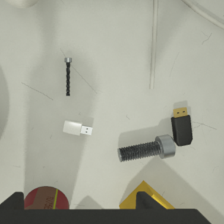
How far must I push the gripper forward so the fingertips line up with the plug seen at <76, 127>? Answer: approximately 84 millimeters
I'd like the distance from the camera to the bolt seen at <149, 149>. Answer: approximately 231 millimeters
Is the plug seen at <76, 127> within 16 millimeters of the gripper's line of approach? (yes/no) Answer: no
The bolt seen at <149, 149>, relative to the gripper: left side or right side? Answer: right
